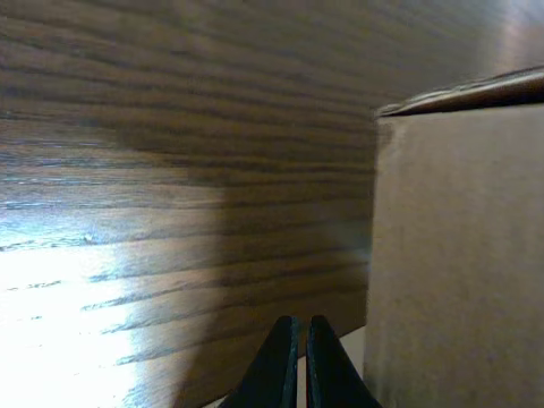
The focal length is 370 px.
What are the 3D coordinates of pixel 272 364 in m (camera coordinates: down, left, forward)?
(0.029, 0.000, 0.067)

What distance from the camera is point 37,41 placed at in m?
0.091

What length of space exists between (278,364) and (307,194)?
105mm

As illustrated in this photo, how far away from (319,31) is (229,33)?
0.040 meters

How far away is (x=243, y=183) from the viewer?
0.141 meters

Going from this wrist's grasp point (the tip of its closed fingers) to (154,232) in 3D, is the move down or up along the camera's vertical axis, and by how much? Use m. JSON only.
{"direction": "up", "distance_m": 0.024}

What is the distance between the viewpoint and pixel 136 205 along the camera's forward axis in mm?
119

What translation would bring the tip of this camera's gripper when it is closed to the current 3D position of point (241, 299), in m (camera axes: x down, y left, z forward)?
(0.008, 0.019, 0.066)

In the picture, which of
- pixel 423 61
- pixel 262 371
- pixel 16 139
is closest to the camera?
pixel 262 371

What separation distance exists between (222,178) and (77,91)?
53mm

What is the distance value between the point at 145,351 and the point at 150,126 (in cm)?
8.2

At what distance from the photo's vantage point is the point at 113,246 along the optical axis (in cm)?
11.8

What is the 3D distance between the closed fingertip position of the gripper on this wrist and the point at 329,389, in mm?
36

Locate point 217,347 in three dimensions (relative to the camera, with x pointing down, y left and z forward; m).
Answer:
(0.062, 0.023, 0.161)

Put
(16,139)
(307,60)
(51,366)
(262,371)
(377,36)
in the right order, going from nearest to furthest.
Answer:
1. (262,371)
2. (16,139)
3. (51,366)
4. (307,60)
5. (377,36)

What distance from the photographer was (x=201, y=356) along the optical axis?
15.7cm

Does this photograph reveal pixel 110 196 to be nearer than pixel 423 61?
Yes

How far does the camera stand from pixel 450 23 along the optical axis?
194mm

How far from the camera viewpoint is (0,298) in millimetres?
104

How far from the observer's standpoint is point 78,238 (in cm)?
11.1

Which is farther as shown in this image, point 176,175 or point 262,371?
point 176,175

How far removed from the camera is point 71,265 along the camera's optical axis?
112 millimetres

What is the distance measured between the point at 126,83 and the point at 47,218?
0.043 m

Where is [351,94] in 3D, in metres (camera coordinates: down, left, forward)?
(-0.049, -0.036, 0.163)

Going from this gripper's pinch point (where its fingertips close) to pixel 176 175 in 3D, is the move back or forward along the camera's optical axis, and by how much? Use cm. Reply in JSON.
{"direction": "forward", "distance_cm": 2.9}

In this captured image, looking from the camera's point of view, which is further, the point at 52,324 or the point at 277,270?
the point at 277,270
